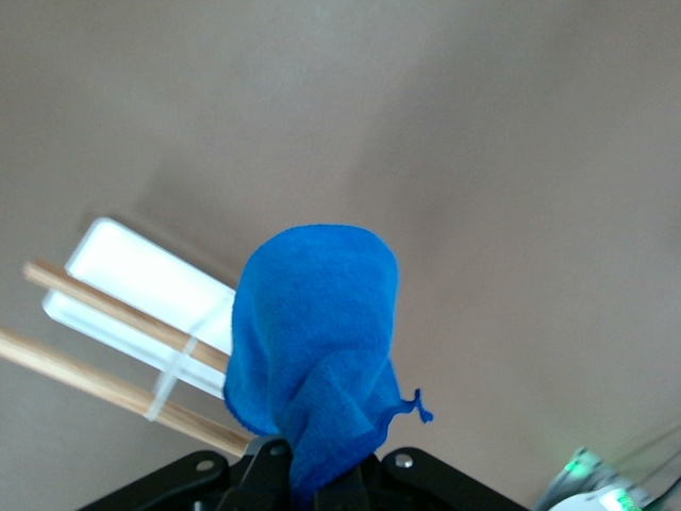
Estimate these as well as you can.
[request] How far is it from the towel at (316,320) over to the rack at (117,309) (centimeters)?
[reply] 22.5
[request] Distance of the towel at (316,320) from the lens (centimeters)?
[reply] 13.4
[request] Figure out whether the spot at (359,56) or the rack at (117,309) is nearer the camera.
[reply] rack at (117,309)
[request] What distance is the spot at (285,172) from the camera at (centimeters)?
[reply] 40.6
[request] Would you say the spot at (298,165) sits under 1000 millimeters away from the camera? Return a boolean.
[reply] True
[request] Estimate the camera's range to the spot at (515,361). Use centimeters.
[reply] 50.6
